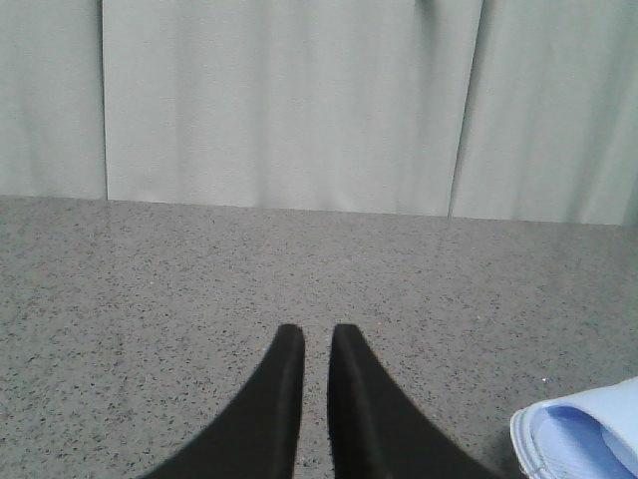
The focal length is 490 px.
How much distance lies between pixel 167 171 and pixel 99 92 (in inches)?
4.45

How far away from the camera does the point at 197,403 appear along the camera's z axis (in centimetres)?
31.6

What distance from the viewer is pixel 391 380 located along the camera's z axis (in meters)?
0.088

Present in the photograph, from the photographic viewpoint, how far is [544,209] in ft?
2.254

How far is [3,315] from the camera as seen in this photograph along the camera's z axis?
1.246 ft

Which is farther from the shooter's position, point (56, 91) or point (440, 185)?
point (440, 185)

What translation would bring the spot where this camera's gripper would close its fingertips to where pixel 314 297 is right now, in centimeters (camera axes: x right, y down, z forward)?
(-0.4, 3.8, 33.0)

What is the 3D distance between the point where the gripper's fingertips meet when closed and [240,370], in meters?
0.249

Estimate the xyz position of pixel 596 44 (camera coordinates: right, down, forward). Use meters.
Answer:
(0.337, -0.213, 0.603)

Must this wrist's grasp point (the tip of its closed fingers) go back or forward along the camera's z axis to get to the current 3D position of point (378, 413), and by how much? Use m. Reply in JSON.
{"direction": "back", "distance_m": 0.039}

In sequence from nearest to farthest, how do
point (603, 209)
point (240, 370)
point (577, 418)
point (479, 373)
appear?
point (577, 418), point (240, 370), point (479, 373), point (603, 209)

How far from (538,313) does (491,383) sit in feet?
0.426

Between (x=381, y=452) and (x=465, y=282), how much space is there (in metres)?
0.459

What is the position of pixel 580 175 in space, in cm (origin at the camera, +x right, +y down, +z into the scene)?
(35.4, -6.0, 67.2)

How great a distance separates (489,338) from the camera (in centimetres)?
41.6

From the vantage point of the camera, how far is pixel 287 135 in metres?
0.591

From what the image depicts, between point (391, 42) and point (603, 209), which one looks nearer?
point (391, 42)

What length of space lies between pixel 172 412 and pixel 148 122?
14.50 inches

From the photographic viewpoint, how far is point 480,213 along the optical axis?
0.668m

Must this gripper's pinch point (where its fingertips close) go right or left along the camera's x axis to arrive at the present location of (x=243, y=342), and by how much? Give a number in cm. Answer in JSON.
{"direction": "left", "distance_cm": 5.8}

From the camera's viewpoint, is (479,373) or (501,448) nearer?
(501,448)

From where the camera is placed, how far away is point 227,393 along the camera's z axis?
32.7 cm

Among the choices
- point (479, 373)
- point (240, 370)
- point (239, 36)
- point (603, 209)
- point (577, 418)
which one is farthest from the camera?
point (603, 209)

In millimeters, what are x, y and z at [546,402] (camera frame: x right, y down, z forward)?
(137, 110, 300)

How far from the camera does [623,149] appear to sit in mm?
664

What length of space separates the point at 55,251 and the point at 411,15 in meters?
0.448

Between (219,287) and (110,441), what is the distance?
0.178 metres
